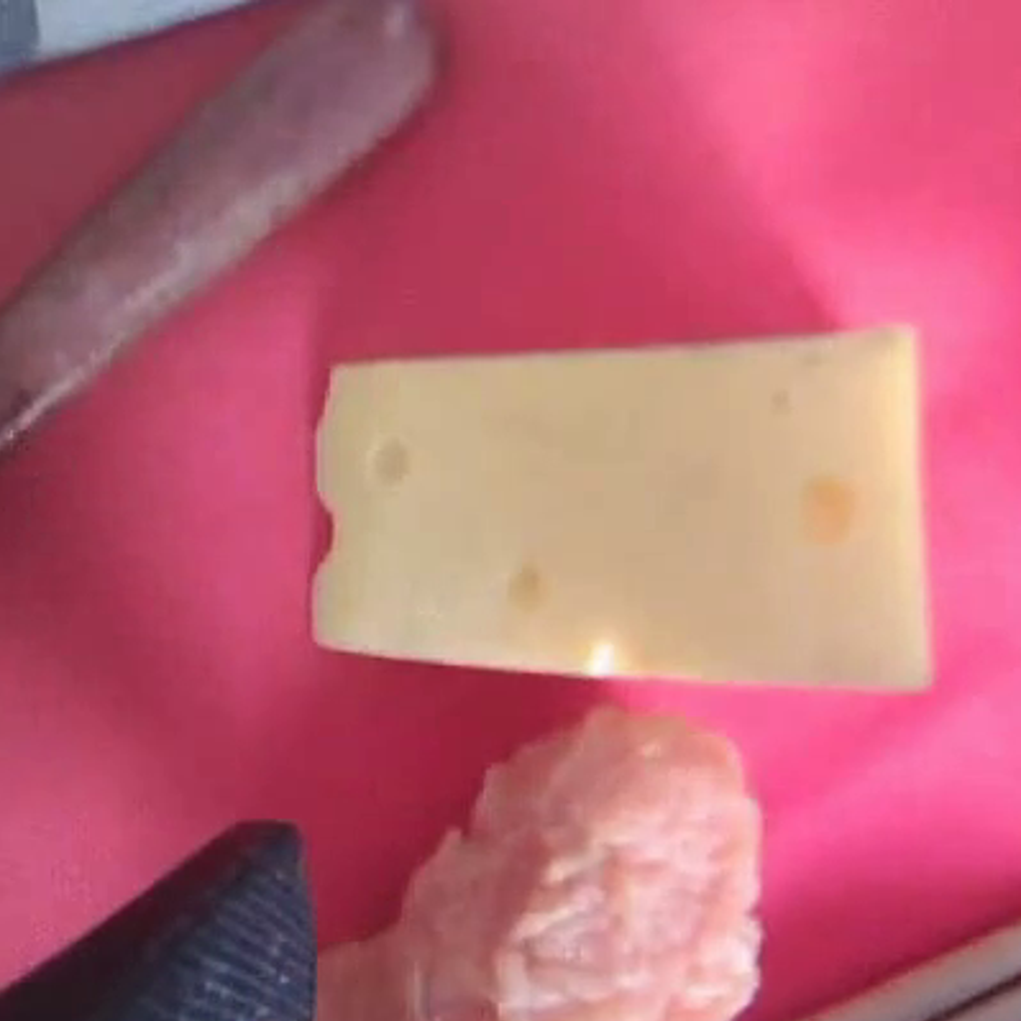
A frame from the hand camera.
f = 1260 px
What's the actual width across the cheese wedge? ~0.031 metres.
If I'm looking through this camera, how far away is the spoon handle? ~0.132 metres.
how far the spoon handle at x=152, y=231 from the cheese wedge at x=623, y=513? ~0.059 metres.
